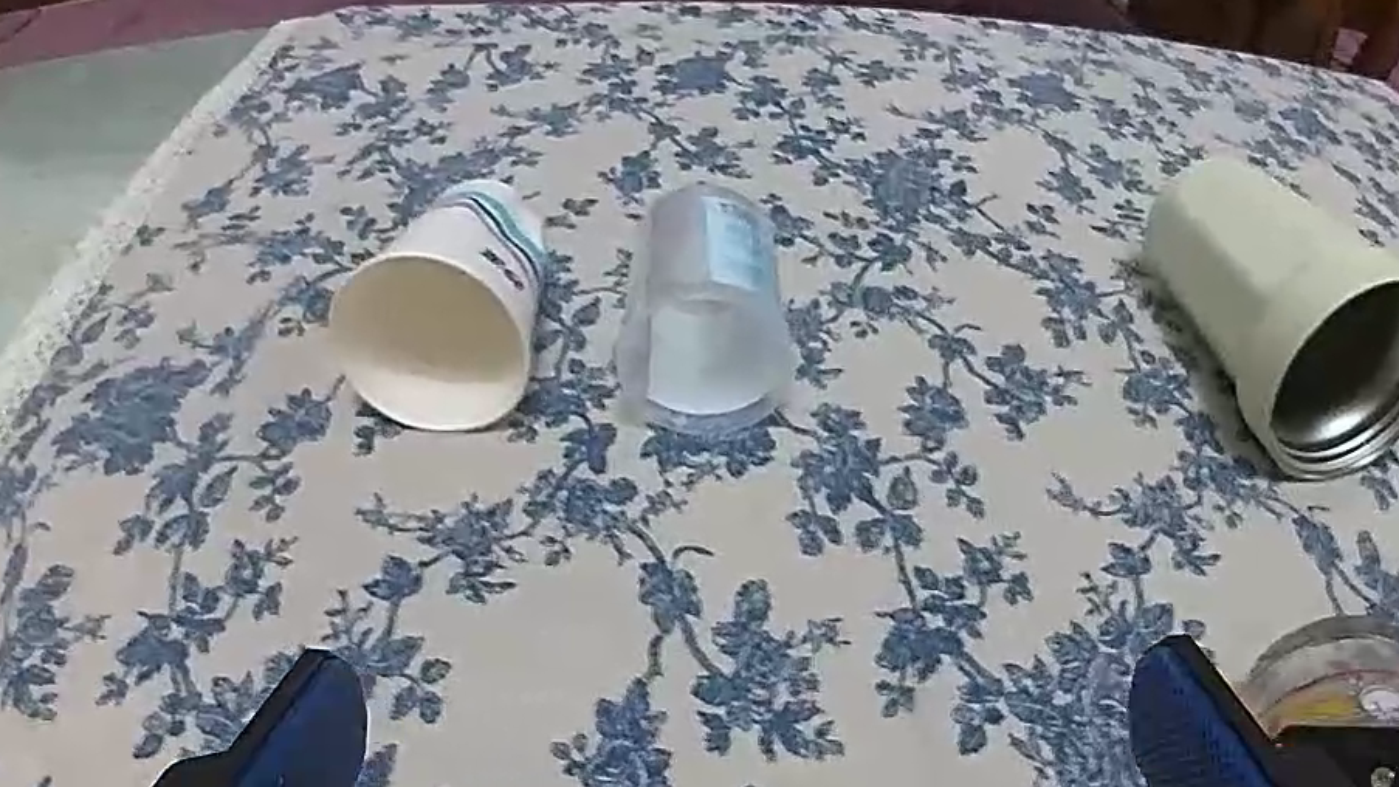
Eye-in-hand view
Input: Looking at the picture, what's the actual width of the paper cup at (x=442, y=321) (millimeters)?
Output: 87 millimeters
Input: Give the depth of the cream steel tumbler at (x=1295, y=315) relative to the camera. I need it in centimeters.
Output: 29.3 centimeters
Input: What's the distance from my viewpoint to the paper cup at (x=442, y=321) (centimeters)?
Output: 30.5 centimeters
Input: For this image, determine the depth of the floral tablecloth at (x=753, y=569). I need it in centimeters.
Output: 28.7 centimeters
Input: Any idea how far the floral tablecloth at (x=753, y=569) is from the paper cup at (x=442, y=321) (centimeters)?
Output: 13.0 centimeters
